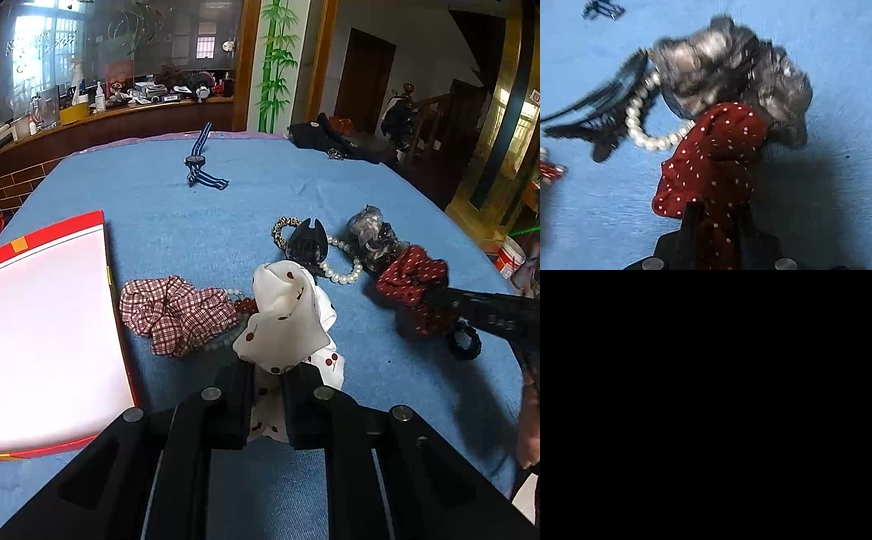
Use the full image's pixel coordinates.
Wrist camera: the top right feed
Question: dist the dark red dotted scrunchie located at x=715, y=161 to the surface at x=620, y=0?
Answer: 14.3 inches

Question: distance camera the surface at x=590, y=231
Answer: 6.9 inches

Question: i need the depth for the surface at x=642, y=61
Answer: 8.7 inches

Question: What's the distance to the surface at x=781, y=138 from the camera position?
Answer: 6.6 inches

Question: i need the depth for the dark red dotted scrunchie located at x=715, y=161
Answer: 5.2 inches

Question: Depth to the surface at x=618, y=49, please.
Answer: 11.8 inches

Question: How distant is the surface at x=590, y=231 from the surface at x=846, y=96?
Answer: 8.3 inches

